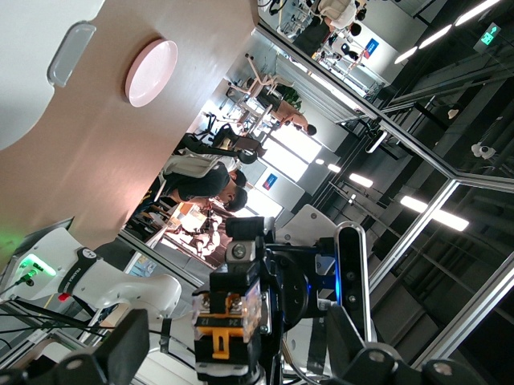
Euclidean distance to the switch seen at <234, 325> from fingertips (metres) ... 0.007
